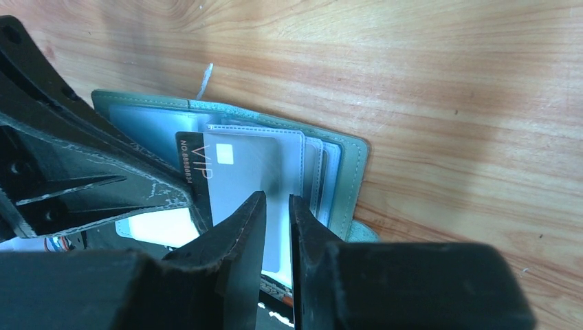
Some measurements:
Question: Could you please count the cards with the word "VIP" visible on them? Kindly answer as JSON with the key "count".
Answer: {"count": 1}

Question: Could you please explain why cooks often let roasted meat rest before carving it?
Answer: Resting helps the meat hold on to its juices when it is cut.

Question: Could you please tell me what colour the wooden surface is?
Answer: Light brown

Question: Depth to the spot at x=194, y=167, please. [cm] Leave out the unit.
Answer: 15.7

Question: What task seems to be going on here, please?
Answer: Handling a card in a wallet

